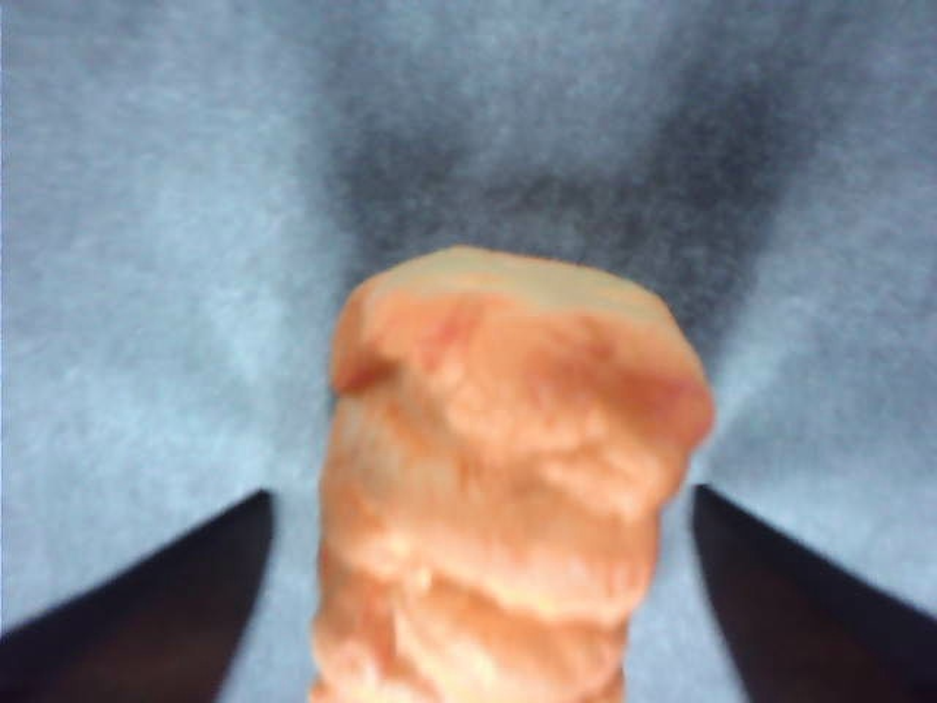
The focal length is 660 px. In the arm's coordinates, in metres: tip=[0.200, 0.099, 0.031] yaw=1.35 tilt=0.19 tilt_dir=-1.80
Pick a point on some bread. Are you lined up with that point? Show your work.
Bread: pixel (513, 485)
Where the gripper would land: (485, 508)
Gap right in the image ≈ 0.008 m
Gap up in the image ≈ 0.024 m
Image right, in the arm's axes = (cos(yaw), sin(yaw)) = (cos(1.35), sin(1.35)) = (0.219, 0.976)
Image up, in the arm's axes = (-sin(yaw), cos(yaw)) = (-0.976, 0.219)
Move = gap right × image right + gap up × image up = 0.008 × (0.219, 0.976) + 0.024 × (-0.976, 0.219) = (-0.022, 0.013) m
Goal = tip + move = (0.200, 0.099) + (-0.022, 0.013) = (0.178, 0.112) m
Length of the move = √((-0.022)² + 0.013²) = 0.026 m
Lined up (within 0.02 m)? 0.026 ≥ 0.02, so no
